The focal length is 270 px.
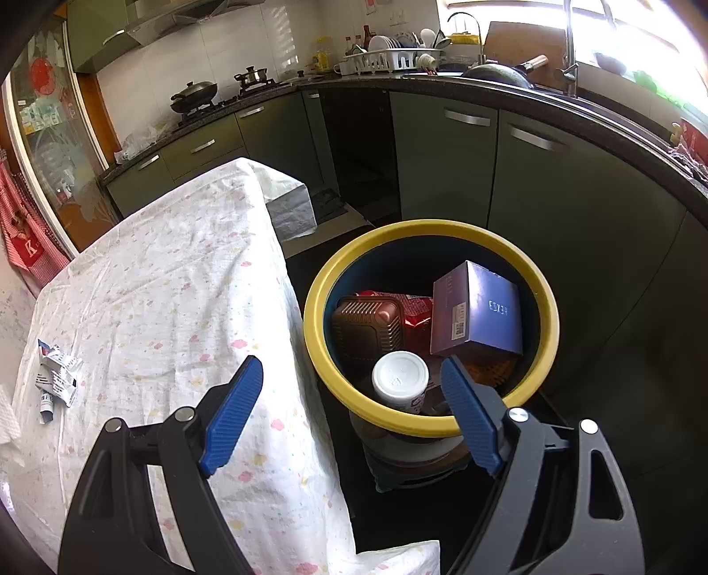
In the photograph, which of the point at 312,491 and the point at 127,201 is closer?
the point at 312,491

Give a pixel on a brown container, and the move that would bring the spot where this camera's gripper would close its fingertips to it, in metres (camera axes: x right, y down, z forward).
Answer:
[367, 323], offset (0.014, -0.007, 0.113)

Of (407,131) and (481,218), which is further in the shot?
(407,131)

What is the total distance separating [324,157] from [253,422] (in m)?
1.589

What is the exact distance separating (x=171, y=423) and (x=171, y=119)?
6.785 ft

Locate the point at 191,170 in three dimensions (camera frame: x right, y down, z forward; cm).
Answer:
(-91.3, -68.6, 126.5)

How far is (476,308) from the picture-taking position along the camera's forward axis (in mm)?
213

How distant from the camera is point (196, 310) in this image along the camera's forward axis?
0.204 metres

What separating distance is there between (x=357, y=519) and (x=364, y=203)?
129.5 centimetres

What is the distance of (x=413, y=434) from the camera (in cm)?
16.1

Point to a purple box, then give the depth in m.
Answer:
[478,310], 0.212 m

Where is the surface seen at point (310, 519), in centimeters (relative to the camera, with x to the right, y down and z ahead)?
(-2.1, 11.8, 10.2)

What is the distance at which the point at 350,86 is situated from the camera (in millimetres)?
818

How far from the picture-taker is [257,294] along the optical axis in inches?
8.21

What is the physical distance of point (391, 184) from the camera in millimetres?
963

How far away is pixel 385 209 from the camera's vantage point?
111.9 centimetres

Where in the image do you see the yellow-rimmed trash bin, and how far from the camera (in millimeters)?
(319,288), 261 millimeters

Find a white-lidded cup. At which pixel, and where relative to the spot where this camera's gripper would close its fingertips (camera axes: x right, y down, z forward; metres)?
(401, 376), offset (0.040, 0.034, 0.083)

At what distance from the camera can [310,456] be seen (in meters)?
0.154

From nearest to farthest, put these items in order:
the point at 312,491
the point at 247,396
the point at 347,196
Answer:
the point at 247,396 < the point at 312,491 < the point at 347,196

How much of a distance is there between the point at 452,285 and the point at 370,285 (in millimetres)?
105
